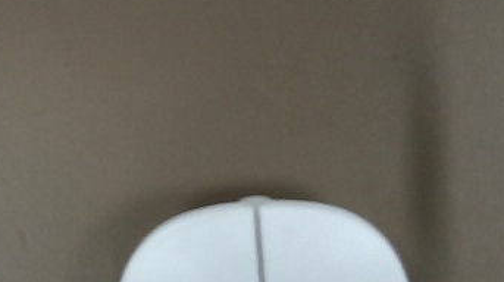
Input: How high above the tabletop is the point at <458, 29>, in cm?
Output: 0.0
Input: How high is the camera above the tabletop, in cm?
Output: 12.9
